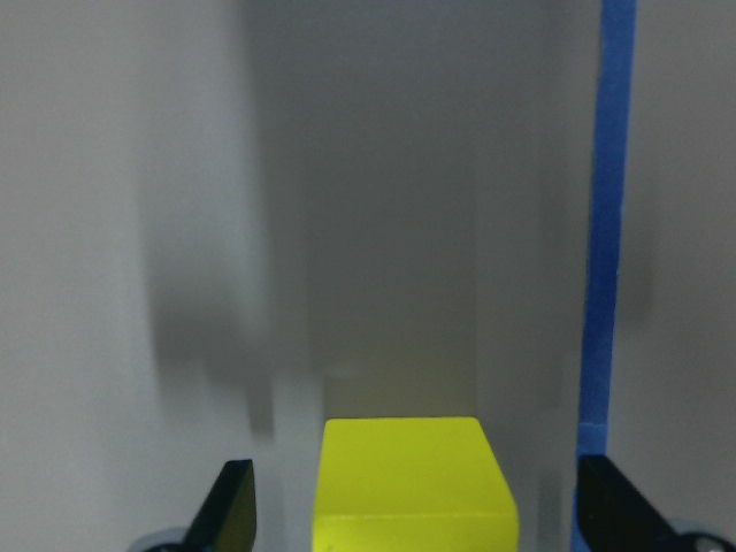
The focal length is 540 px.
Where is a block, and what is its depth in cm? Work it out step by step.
Position in the image: (407, 483)
Endpoints: (317, 484), (506, 484)
Span in pixels = 506 - 317 = 189 px
Actual span ≈ 4.9 cm
Depth = focal length * actual span / span in pixels = 540 * 4.9 / 189 = 14.0 cm
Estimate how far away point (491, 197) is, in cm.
16.2
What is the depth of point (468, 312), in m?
0.170
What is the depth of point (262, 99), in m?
0.153
